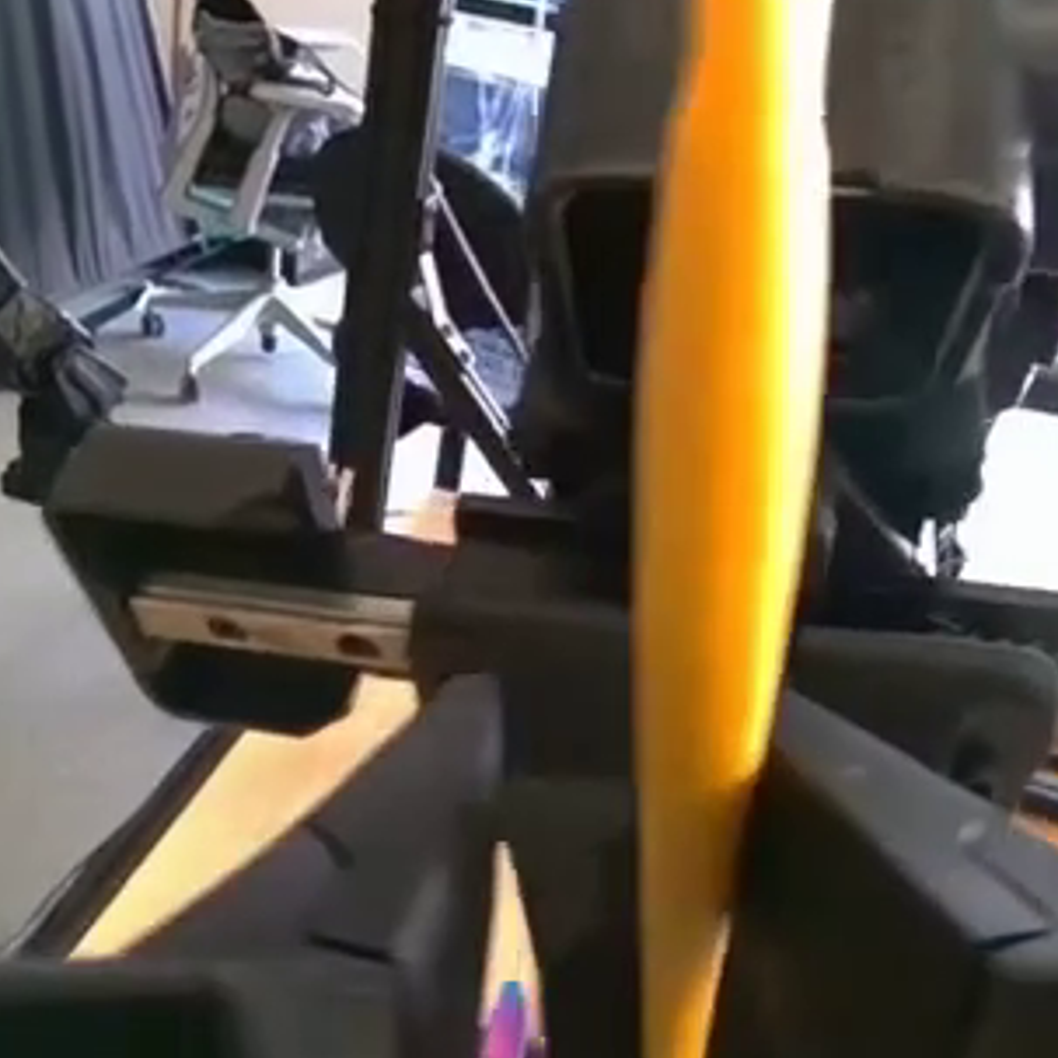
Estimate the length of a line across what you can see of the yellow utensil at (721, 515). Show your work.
Real span ≈ 1.2 cm
Opposite edges: (637, 510), (804, 520)
Apparent span = √((804 − 637)² + (520 − 510)²) = 167 px
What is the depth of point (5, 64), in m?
2.74
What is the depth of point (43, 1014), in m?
0.03
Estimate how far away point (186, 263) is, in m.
3.56
